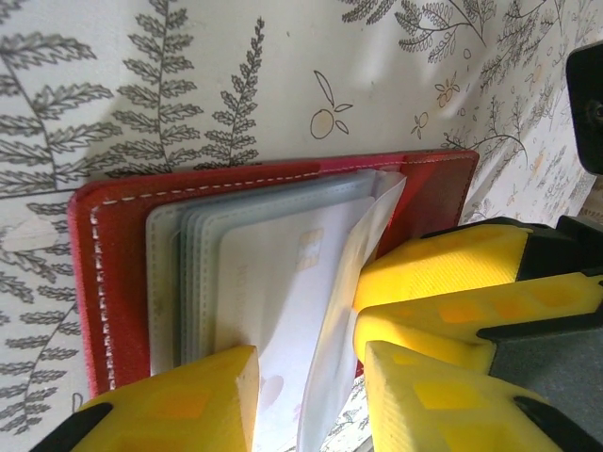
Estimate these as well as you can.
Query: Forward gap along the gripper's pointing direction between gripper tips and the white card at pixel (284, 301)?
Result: 0.3 in or so.
